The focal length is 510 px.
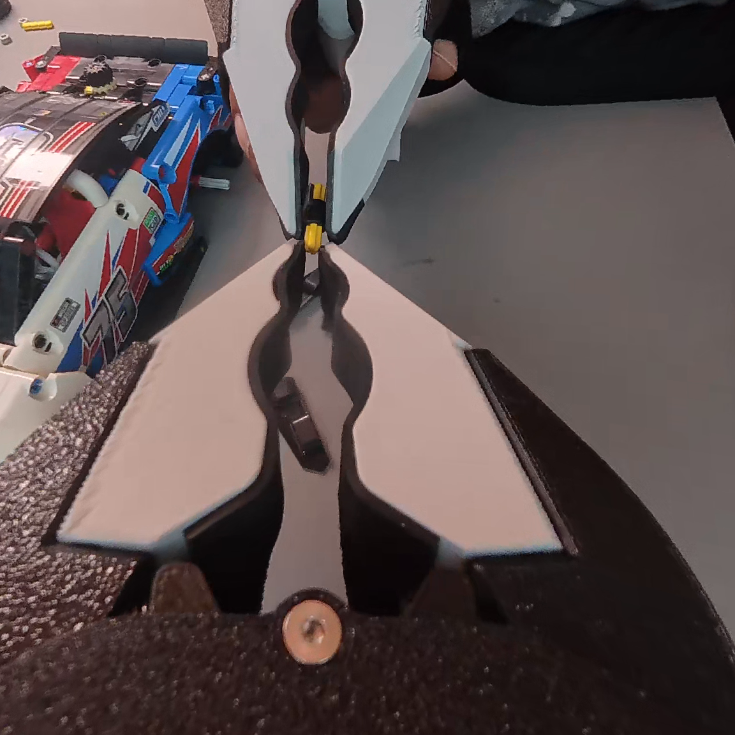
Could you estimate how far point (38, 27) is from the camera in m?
0.334

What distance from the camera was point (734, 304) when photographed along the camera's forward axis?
0.749 ft

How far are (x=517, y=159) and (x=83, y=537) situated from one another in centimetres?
26.8

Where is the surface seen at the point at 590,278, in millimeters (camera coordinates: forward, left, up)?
(235, -96, 42)

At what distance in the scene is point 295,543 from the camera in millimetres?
187

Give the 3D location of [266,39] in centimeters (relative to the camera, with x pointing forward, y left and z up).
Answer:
(14.6, 3.2, 10.4)

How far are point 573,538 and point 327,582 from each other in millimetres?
127

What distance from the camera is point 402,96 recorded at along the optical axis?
14.4 cm

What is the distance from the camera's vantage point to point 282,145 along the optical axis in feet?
0.468

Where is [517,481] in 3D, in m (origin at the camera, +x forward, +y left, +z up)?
(0.077, -0.020, -0.015)

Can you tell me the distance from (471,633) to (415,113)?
0.288 meters

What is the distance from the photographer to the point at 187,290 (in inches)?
9.15

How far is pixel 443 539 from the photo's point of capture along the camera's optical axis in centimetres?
6.9

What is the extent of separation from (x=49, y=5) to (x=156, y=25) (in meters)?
0.109

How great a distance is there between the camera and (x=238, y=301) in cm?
10.5

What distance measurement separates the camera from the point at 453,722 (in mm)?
51
